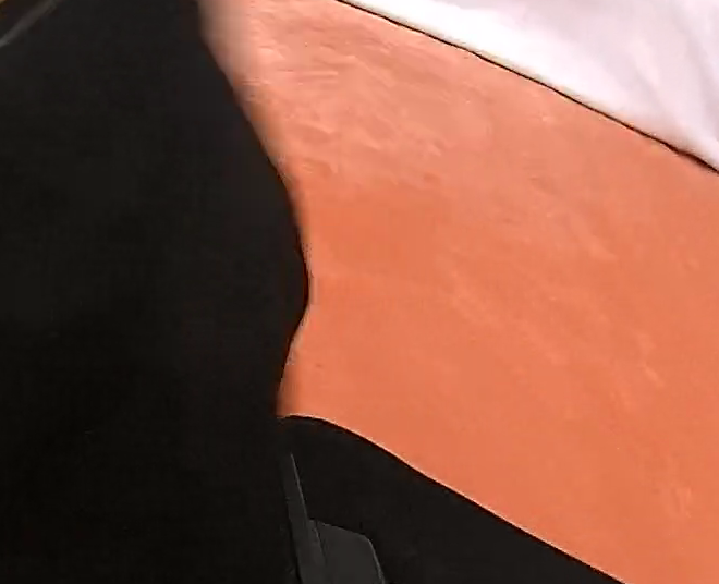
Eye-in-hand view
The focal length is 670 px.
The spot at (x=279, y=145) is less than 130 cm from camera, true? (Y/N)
Y
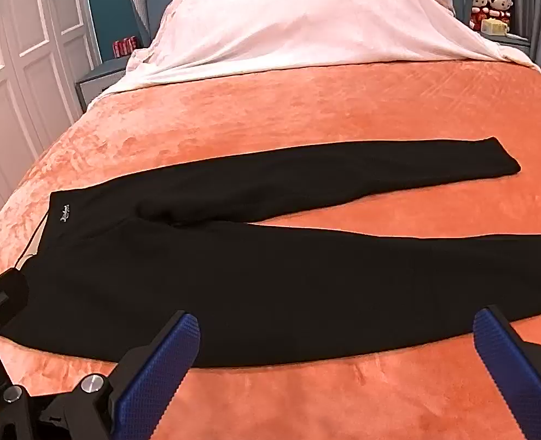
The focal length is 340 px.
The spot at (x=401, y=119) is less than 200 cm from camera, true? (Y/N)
Y
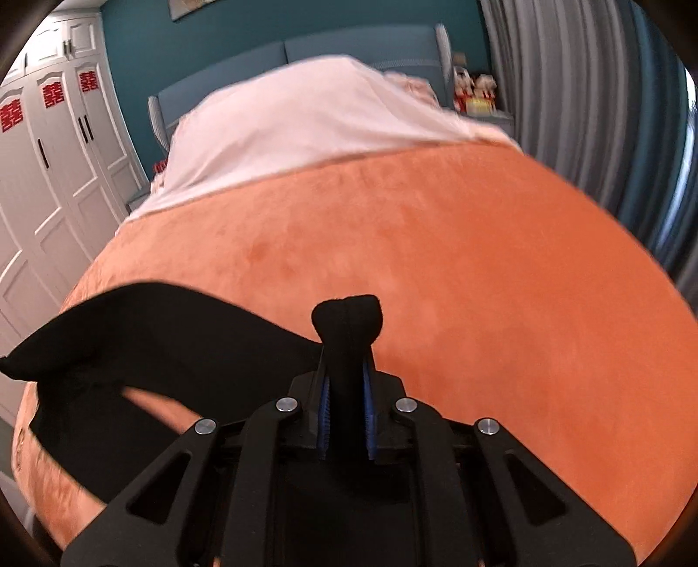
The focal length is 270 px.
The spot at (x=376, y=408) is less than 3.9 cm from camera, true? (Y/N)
N
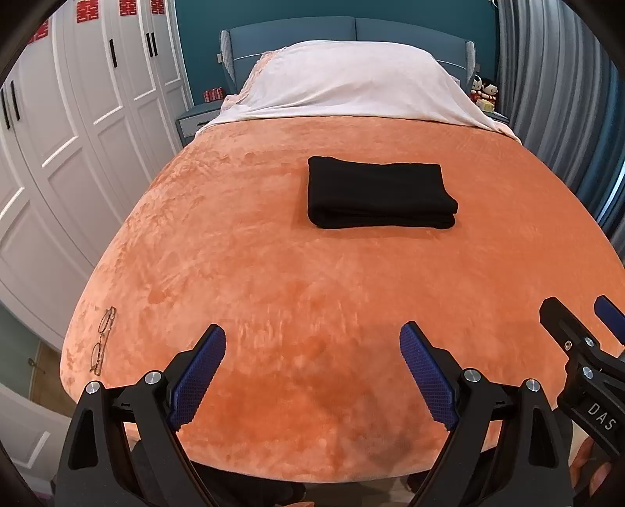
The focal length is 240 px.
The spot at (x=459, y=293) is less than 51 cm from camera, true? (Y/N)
Y
